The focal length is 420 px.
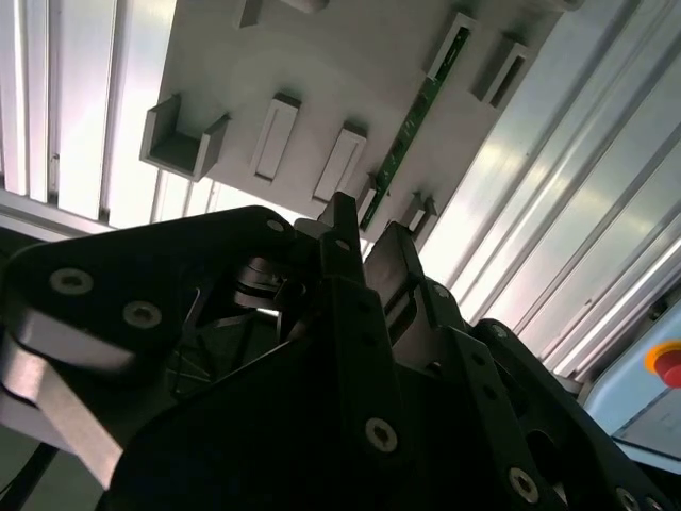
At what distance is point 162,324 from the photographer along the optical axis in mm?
72

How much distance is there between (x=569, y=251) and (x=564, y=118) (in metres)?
0.107

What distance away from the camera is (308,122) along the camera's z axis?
27.5cm

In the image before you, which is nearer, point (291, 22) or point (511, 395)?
point (511, 395)

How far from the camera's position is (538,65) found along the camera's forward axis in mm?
257

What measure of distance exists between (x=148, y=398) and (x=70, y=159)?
0.304 m

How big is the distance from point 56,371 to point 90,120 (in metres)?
0.281

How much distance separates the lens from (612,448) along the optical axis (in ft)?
0.297

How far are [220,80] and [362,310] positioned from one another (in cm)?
22.5

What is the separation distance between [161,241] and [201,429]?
44 mm

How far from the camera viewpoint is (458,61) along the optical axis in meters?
0.251

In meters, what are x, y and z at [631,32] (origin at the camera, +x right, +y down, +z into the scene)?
(0.172, -0.129, 0.245)

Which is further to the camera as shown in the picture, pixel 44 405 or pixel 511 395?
pixel 511 395

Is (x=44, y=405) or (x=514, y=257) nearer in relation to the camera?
(x=44, y=405)

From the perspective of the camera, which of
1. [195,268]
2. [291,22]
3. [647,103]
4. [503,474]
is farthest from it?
[647,103]

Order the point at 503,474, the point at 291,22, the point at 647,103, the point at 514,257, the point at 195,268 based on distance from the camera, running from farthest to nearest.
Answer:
the point at 514,257
the point at 647,103
the point at 291,22
the point at 195,268
the point at 503,474

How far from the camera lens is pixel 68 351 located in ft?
0.217

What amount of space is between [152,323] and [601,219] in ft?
1.087

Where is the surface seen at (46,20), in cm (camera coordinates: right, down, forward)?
(-18.1, -14.3, 25.8)

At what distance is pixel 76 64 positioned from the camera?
27.1 centimetres

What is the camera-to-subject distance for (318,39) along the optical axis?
0.249m

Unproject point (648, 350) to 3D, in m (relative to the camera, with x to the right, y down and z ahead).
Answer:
(0.246, 0.078, 0.331)

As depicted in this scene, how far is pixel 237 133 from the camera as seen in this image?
11.08 inches
